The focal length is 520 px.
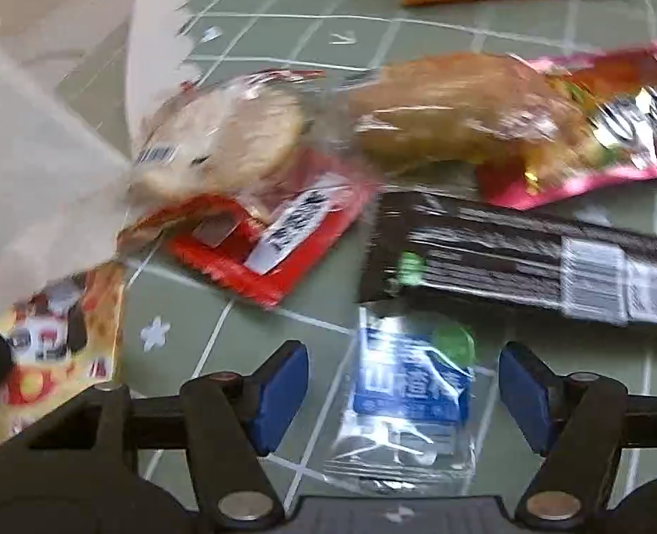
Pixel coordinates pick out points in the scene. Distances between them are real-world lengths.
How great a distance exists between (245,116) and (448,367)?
13.7 centimetres

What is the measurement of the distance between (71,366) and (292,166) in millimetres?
117

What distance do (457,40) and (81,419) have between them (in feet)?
0.86

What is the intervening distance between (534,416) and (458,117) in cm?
11.7

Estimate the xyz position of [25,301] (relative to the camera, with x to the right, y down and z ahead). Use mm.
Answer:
(-131, 16, 197)

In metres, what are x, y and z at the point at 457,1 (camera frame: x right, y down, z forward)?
(0.076, -0.164, 0.286)

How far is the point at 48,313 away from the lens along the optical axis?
0.592ft

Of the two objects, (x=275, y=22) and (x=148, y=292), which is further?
(x=275, y=22)

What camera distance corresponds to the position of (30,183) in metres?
0.21

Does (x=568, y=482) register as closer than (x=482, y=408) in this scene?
Yes

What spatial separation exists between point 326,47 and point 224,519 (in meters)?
0.27

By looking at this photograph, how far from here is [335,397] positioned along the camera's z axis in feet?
0.55

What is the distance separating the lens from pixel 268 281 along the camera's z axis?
191 mm

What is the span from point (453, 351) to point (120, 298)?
114mm

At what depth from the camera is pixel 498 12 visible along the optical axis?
0.897 feet

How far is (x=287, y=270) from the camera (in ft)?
0.64

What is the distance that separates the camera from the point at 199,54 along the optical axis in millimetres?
308

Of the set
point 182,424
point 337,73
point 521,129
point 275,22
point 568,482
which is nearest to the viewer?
point 568,482

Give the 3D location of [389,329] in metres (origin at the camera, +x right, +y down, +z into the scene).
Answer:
(0.020, 0.021, 0.174)

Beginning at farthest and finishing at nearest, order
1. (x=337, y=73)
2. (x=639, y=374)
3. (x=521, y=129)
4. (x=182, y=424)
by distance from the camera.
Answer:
(x=337, y=73), (x=521, y=129), (x=639, y=374), (x=182, y=424)

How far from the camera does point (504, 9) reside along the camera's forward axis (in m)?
0.27

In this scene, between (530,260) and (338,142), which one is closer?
(530,260)

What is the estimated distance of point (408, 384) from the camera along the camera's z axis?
164mm
